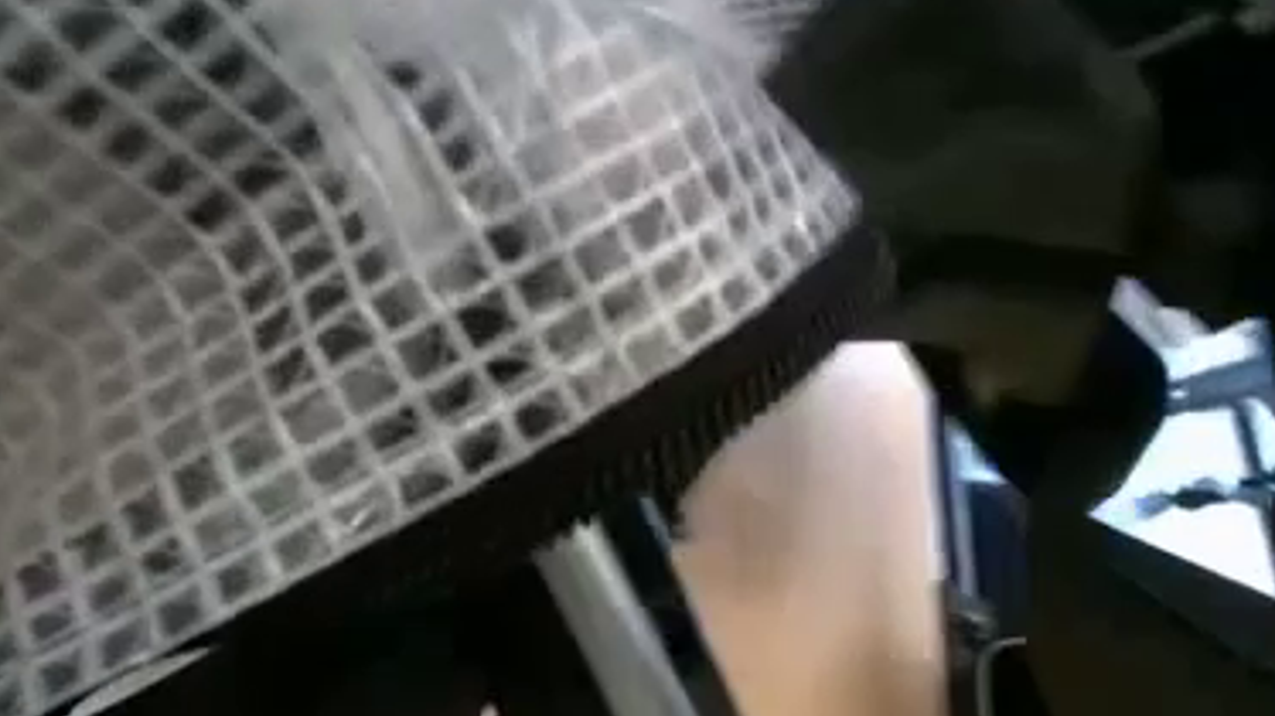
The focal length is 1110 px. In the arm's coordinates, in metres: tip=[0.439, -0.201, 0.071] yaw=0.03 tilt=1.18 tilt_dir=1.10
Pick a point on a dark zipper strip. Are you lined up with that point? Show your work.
Dark zipper strip: at (356, 588)
Where the gripper would land if lowered straight down: (351, 680)
Offset right in the image ≈ -0.043 m
Offset up in the image ≈ -0.018 m (measured in the arm's xy plane; from this camera angle, the point appears above the landing spot)
Image right, in the arm's axes = (cos(yaw), sin(yaw)) = (cos(0.03), sin(0.03)) = (1.000, 0.030)
Image up, in the arm's axes = (-sin(yaw), cos(yaw)) = (-0.030, 1.000)
Move = offset right · image right + offset up · image up = -0.043 · (1.000, 0.030) + (-0.018) · (-0.030, 1.000) = (-0.042, -0.019) m
Target = tip + move = (0.439, -0.201) + (-0.042, -0.019) = (0.397, -0.220) m
Distance to move = √((-0.042)² + (-0.019)²) = 0.046 m
Lined up (within 0.02 m)? 0.046 ≥ 0.02, so no
